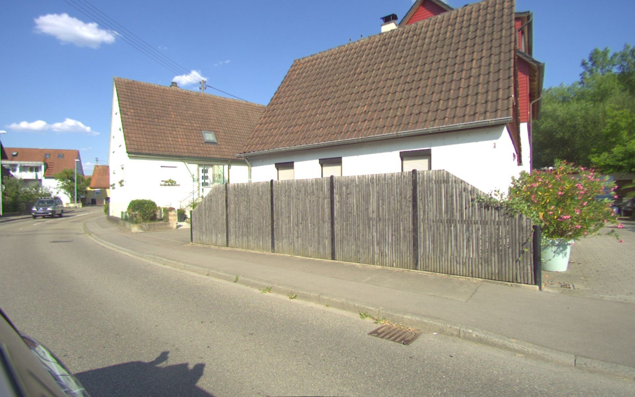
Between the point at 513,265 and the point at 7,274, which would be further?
the point at 7,274

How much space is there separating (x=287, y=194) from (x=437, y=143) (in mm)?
3698

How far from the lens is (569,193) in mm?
6455

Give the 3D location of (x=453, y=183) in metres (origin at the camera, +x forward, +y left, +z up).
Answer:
(5.70, -2.43, 0.23)

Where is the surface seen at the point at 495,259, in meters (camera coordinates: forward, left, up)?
(5.31, -2.95, -0.97)

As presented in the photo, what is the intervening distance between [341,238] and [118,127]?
846 inches

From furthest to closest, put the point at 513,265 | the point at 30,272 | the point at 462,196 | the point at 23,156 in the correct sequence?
the point at 23,156, the point at 30,272, the point at 462,196, the point at 513,265

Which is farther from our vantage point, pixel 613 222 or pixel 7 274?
pixel 7 274

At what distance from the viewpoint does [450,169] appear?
7437 mm

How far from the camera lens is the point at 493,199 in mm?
5330

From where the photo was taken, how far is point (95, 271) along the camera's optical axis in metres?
8.38

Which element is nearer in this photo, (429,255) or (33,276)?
(429,255)

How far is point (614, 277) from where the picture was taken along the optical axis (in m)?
6.32

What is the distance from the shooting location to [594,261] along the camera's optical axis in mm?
7659

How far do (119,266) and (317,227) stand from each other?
5.84 metres

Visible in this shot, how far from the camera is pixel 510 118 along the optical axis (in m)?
6.59

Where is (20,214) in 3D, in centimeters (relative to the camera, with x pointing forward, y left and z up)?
(3701, 3276, -187)

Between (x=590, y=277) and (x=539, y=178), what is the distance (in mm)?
2083

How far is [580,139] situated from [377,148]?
41785 mm

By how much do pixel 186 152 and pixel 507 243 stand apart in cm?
2099

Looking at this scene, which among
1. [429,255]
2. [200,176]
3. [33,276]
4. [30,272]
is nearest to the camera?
[429,255]

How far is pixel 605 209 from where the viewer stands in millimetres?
6318

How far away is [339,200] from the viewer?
716 centimetres
